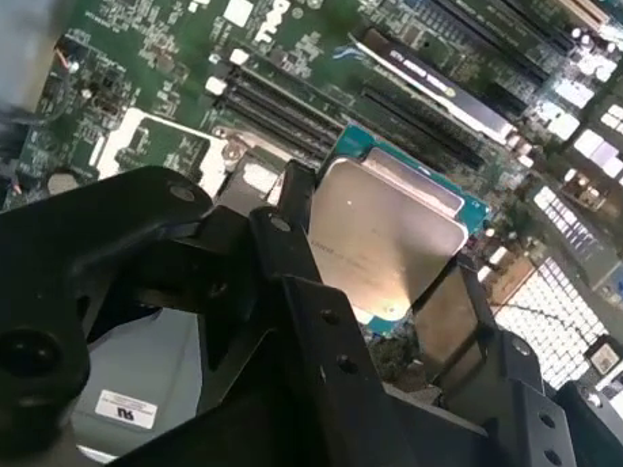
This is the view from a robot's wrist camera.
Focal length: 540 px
The distance between the camera and pixel 436,259 comes out to 0.14 meters.
The depth of pixel 578,321 is 0.28 meters.
Between pixel 68,401 and pixel 319,121, the nearer to the camera turns out to be pixel 68,401.
The depth at pixel 148,262 is 0.10 meters.
Of the two, pixel 357,95 and pixel 87,433, the farther is pixel 357,95.
Straight-line distance, pixel 68,401 to pixel 148,262: 0.04 meters.
